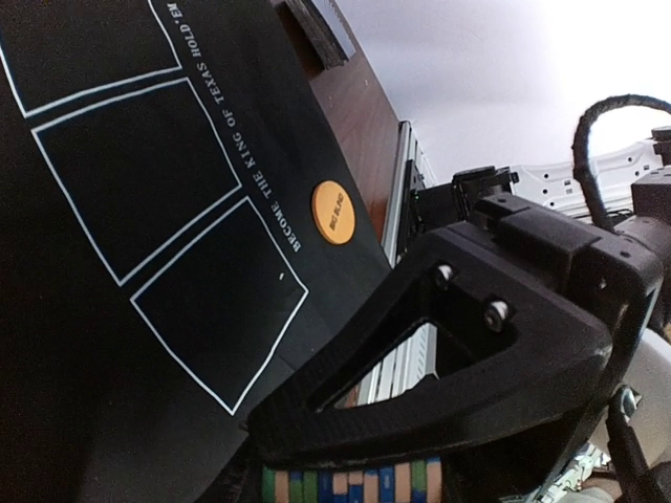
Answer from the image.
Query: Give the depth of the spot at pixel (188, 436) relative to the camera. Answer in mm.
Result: 127mm
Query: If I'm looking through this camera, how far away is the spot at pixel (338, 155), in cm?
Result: 28.7cm
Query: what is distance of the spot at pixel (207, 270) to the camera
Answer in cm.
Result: 16.0cm
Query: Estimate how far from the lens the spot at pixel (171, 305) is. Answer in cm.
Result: 13.8cm
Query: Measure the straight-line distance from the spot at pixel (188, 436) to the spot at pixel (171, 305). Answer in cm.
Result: 5.7cm
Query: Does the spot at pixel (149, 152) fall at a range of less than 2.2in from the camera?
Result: No
